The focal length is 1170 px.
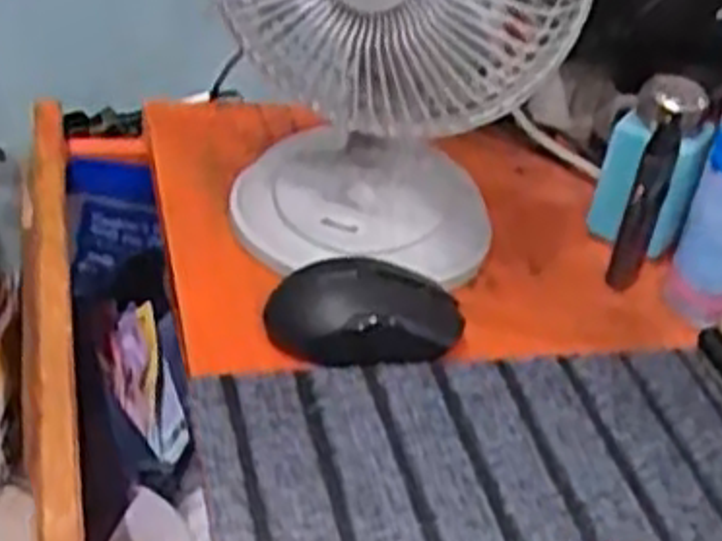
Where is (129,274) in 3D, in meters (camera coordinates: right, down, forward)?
(-0.159, 0.002, 0.817)

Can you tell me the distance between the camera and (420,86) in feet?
2.053

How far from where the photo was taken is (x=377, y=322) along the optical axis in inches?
23.62

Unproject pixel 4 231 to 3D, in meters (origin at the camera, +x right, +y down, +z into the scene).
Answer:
(-0.503, -0.056, 1.688)

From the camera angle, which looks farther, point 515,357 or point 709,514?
point 515,357

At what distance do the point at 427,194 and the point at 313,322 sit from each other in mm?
130

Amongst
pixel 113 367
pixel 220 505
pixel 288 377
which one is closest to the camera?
pixel 220 505

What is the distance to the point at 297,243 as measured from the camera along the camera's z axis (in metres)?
0.674

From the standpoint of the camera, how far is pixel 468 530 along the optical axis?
51.8cm

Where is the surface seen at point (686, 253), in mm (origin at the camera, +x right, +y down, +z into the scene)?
(191, -10, 680)

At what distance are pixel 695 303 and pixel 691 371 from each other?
0.066 m

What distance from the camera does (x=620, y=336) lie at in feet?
2.179

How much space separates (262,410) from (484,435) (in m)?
0.107

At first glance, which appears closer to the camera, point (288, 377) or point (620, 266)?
point (288, 377)

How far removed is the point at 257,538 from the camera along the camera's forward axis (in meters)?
0.504

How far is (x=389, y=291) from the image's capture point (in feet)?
1.991

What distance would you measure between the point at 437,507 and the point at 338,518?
1.81 inches

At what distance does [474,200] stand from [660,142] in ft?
0.375

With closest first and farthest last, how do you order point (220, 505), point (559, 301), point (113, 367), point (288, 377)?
point (220, 505) → point (288, 377) → point (559, 301) → point (113, 367)

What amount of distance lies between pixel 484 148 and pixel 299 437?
0.337 metres

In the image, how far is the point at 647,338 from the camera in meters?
0.672

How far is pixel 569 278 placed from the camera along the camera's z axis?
69.2cm
